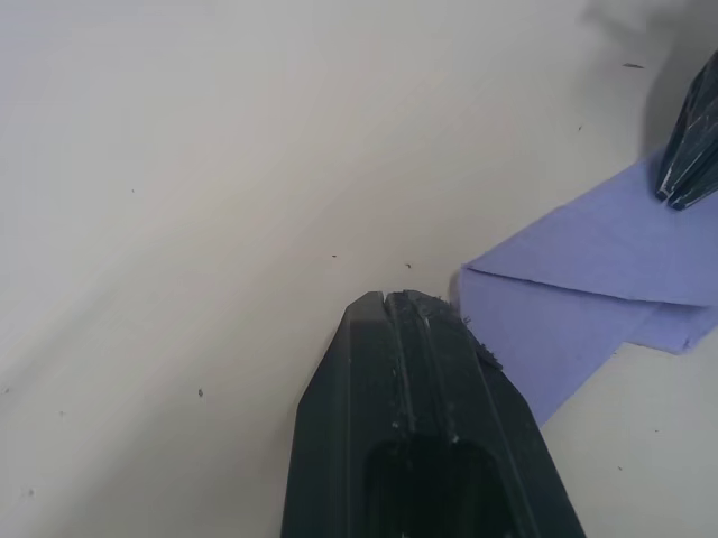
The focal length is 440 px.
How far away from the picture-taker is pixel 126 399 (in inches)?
3.56

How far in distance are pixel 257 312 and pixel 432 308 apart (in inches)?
1.68

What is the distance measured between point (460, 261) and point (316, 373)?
4.9 cm

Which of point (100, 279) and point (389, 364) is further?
point (100, 279)

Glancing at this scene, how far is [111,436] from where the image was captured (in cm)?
8.7

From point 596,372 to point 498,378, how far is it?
0.043 metres

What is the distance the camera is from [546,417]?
9.1 centimetres

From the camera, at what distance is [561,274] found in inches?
4.09

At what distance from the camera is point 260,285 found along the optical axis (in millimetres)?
104

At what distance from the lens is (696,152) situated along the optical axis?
111mm

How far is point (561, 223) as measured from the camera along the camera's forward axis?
0.362 feet

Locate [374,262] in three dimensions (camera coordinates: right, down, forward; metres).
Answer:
(0.004, -0.001, 0.107)

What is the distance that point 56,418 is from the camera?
8.8 centimetres

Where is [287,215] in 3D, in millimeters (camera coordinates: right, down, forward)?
(-19, -14, 115)

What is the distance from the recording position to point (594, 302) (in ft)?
0.335

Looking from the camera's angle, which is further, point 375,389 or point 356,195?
point 356,195

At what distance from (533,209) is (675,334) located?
44 millimetres

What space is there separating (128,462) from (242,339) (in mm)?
32

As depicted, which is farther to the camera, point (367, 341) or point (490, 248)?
point (490, 248)

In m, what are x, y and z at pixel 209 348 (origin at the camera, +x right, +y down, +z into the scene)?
(-0.033, 0.017, 0.096)
